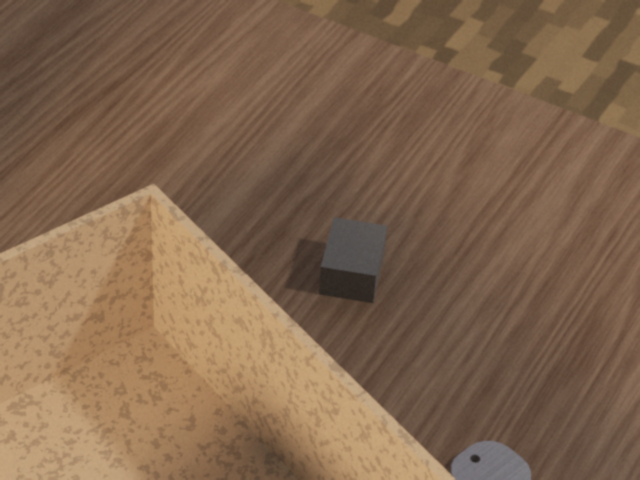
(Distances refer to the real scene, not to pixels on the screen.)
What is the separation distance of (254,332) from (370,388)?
78 millimetres

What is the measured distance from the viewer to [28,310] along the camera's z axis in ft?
2.132

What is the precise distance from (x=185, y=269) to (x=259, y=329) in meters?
0.047

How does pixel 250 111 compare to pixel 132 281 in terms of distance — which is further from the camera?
pixel 250 111

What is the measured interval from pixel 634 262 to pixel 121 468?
0.242 m

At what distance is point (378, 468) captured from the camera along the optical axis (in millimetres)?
595

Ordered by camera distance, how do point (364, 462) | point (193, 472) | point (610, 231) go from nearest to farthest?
point (364, 462)
point (193, 472)
point (610, 231)

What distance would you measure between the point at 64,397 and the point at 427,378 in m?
0.143

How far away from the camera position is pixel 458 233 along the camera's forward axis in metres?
0.758

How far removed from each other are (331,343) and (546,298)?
3.73 inches

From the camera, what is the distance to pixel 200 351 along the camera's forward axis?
67.7 centimetres

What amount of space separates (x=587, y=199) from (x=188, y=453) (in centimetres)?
22.8

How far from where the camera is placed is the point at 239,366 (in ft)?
2.144

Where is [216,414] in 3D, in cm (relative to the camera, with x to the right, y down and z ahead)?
(-4.0, 6.7, 67.3)

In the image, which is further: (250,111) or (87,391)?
(250,111)

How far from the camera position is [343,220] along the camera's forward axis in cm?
73.6

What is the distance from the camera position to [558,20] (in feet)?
7.020

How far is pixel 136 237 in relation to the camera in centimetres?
66.5

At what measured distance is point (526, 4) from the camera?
216.1 centimetres

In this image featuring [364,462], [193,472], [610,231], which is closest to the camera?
[364,462]

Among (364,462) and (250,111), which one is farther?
(250,111)

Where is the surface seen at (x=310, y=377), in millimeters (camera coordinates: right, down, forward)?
(-3, 48, 609)

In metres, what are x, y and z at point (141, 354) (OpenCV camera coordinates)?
(-0.071, 0.045, 0.693)
